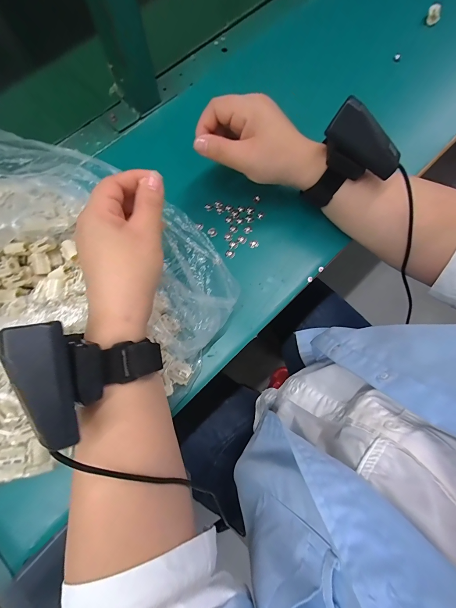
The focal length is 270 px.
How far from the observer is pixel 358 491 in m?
0.166

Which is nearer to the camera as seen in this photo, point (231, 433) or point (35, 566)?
point (35, 566)

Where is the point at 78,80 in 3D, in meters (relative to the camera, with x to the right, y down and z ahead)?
(-0.217, -0.324, 0.397)

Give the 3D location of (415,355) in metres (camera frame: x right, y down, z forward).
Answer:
(0.152, 0.042, 0.222)

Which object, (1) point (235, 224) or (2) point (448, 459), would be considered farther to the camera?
(1) point (235, 224)

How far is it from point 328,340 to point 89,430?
0.270 m

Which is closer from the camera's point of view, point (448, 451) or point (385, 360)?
point (448, 451)

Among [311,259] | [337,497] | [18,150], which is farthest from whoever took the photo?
[311,259]

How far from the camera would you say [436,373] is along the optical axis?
0.196m

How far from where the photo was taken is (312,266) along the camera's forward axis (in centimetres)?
30.9

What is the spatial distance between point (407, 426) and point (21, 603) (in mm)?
332

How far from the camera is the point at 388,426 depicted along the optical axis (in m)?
0.194

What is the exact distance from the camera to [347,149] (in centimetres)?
23.7

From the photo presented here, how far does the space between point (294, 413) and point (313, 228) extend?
21.5 cm

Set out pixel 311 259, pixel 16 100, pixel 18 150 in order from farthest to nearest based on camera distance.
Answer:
pixel 16 100 → pixel 311 259 → pixel 18 150

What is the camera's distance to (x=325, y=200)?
0.284 m

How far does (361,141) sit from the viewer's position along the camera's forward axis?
0.231 meters

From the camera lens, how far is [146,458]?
0.600ft

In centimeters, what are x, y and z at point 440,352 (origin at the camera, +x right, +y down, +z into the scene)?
(16.0, 3.6, 20.5)

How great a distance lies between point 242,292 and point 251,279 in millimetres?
18

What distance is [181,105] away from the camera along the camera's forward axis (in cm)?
37.7

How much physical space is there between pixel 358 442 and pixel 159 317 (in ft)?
0.673

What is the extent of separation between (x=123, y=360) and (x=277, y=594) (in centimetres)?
17.2
